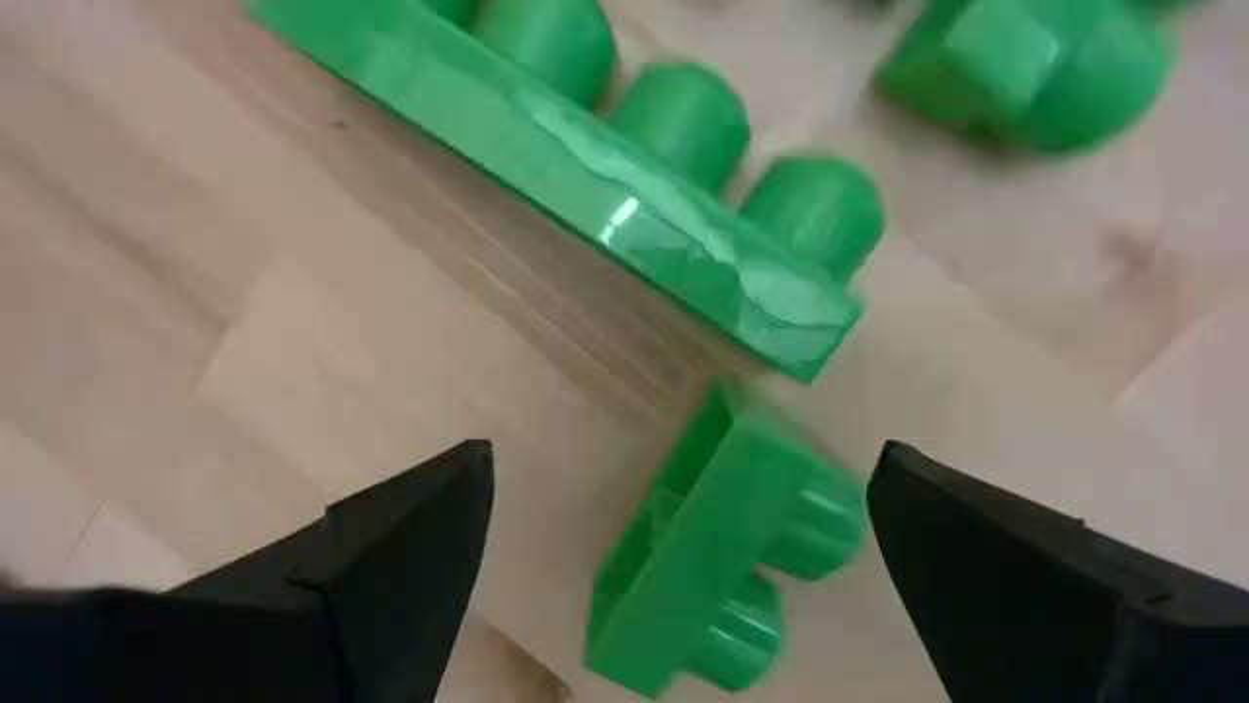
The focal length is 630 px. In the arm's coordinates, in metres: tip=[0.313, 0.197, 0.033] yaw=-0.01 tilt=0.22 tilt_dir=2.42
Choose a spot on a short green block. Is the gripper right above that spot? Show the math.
Short green block: pixel (732, 537)
Spot straight below the gripper: (696, 424)
Error right in the image ≈ 0.008 m
Error up in the image ≈ -0.012 m
Image right, in the arm's axes = (cos(yaw), sin(yaw)) = (cos(-0.01), sin(-0.01)) = (1.000, -0.010)
Image up, in the arm's axes = (-sin(yaw), cos(yaw)) = (0.010, 1.000)
Move = error right · image right + error up · image up = 0.008 · (1.000, -0.010) + (-0.012) · (0.010, 1.000) = (0.008, -0.012) m
Goal = tip + move = (0.313, 0.197) + (0.008, -0.012) = (0.321, 0.185) m
Length of the move = √(0.008² + (-0.012)²) = 0.014 m
Lined up (within 0.02 m)? 0.014 < 0.02, so yes
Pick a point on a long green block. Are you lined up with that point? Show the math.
Long green block: pixel (625, 165)
Spot straight below the gripper: (696, 424)
Error right in the image ≈ -0.012 m
Error up in the image ≈ 0.050 m
Image right, in the arm's axes = (cos(yaw), sin(yaw)) = (cos(-0.01), sin(-0.01)) = (1.000, -0.010)
Image up, in the arm's axes = (-sin(yaw), cos(yaw)) = (0.010, 1.000)
Move = error right · image right + error up · image up = -0.012 · (1.000, -0.010) + 0.050 · (0.010, 1.000) = (-0.011, 0.050) m
Goal = tip + move = (0.313, 0.197) + (-0.011, 0.050) = (0.302, 0.247) m
Length of the move = √((-0.011)² + 0.050²) = 0.051 m
Lined up (within 0.02 m)? 0.051 ≥ 0.02, so no
